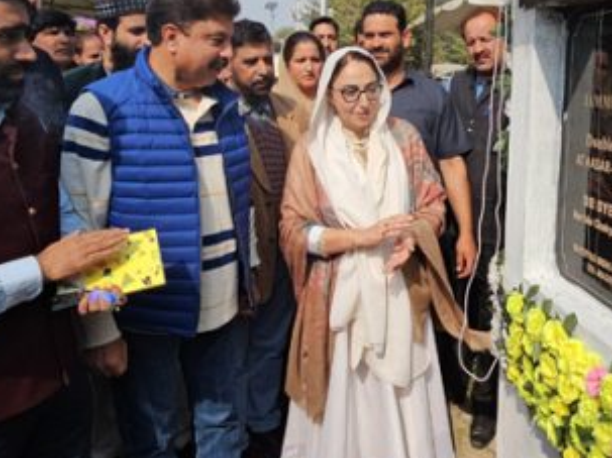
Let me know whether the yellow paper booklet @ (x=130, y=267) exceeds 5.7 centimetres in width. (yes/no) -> yes
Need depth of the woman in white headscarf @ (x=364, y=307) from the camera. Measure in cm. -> 221.9 centimetres
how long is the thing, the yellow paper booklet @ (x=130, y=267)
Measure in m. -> 0.213 metres
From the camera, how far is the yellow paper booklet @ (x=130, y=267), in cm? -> 168.7 centimetres
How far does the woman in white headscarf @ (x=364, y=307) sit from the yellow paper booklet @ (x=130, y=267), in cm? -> 80.5 centimetres
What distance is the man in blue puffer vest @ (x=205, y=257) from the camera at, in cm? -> 211.9 centimetres
